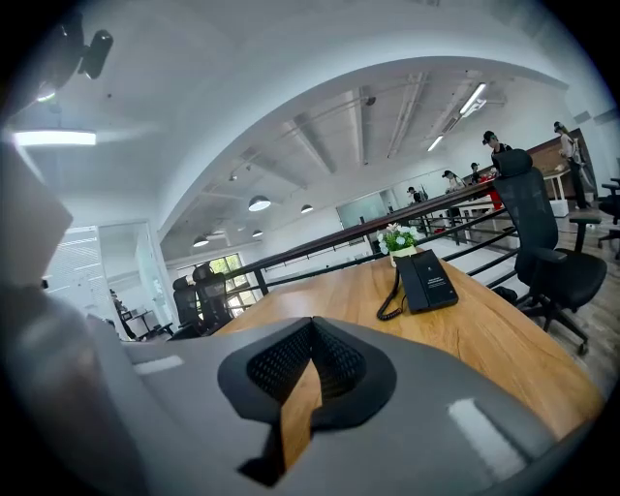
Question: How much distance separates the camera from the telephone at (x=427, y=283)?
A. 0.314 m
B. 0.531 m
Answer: A

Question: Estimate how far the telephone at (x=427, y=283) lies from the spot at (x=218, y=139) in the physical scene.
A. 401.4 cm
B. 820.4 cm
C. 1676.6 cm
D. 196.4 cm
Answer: D

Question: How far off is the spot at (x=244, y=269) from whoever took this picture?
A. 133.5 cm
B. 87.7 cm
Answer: A

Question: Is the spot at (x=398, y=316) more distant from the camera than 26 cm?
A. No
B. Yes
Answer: B

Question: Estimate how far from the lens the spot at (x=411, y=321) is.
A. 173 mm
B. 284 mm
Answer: B

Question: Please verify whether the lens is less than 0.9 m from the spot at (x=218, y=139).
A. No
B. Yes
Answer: A

